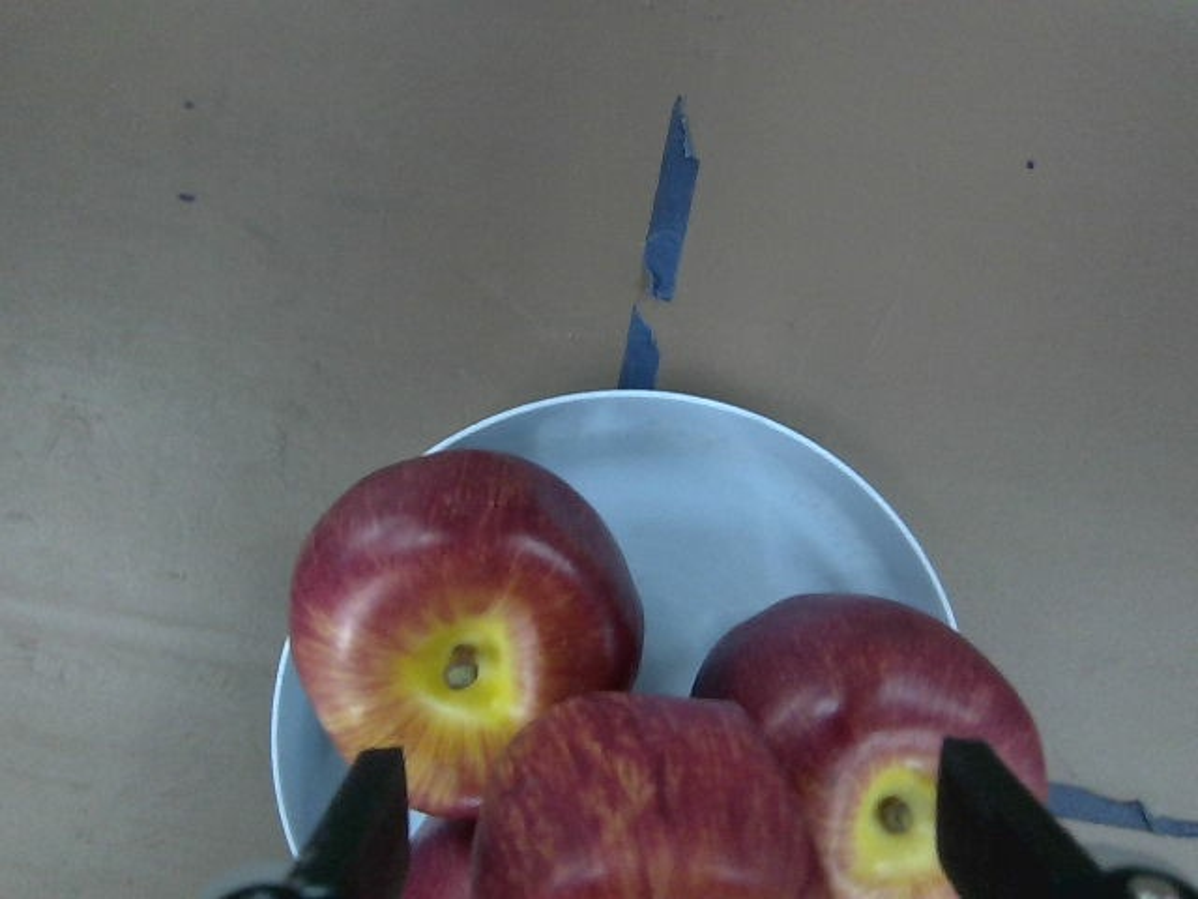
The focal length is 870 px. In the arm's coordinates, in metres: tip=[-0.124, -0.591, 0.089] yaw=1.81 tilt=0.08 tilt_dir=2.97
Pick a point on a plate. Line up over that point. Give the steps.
Plate: at (734, 514)
Going straight down, the gripper lands at: (668, 769)
Gap right in the image ≈ 0.026 m
Gap up in the image ≈ 0.040 m
Image right, in the arm's axes = (cos(yaw), sin(yaw)) = (cos(1.81), sin(1.81)) = (-0.237, 0.972)
Image up, in the arm's axes = (-sin(yaw), cos(yaw)) = (-0.972, -0.237)
Move = gap right × image right + gap up × image up = 0.026 × (-0.237, 0.972) + 0.040 × (-0.972, -0.237) = (-0.045, 0.016) m
New position = tip + move = (-0.124, -0.591) + (-0.045, 0.016) = (-0.169, -0.575) m
Distance to move = √((-0.045)² + 0.016²) = 0.048 m
Already lined up (within 0.02 m)? 0.048 ≥ 0.02, so no
